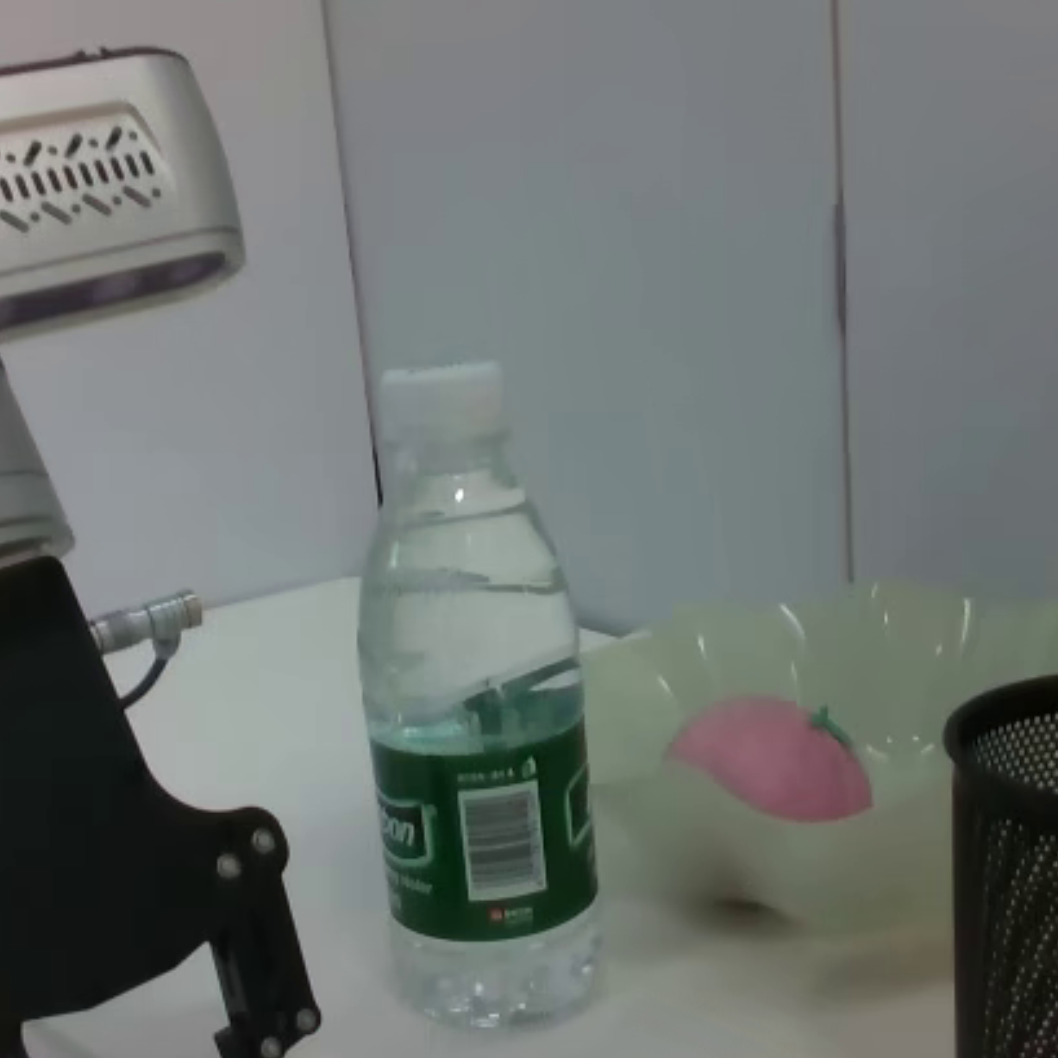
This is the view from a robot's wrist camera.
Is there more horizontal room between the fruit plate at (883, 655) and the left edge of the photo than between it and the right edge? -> Yes.
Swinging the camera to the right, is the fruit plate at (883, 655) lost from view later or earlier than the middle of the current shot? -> Later.
